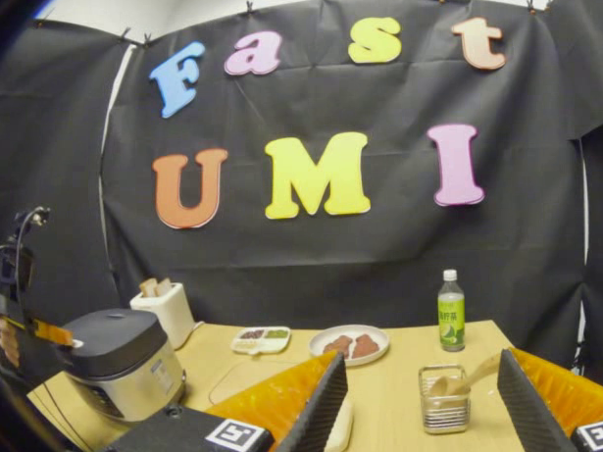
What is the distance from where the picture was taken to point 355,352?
0.686 meters

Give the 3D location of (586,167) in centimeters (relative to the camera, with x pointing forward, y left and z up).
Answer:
(69.0, -87.9, 23.4)

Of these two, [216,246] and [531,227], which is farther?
[216,246]

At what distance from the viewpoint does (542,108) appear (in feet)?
2.570

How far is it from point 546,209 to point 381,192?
555mm

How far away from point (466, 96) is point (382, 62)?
329mm

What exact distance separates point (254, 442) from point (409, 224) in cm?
95.5

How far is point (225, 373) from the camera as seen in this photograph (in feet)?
2.173

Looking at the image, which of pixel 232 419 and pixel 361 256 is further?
pixel 361 256

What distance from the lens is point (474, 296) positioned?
2.931 feet

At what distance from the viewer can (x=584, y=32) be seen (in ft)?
1.672

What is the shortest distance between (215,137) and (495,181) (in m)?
0.988

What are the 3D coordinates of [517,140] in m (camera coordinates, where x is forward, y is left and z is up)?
(0.837, -0.686, 0.338)

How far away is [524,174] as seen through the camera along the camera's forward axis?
0.828 m

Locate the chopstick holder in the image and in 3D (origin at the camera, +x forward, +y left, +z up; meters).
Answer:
[443, 404], at (0.351, -0.176, -0.291)

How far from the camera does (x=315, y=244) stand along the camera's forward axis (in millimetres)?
1045

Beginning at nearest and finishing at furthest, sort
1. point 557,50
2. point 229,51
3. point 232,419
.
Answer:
point 232,419
point 557,50
point 229,51

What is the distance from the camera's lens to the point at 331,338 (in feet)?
2.589
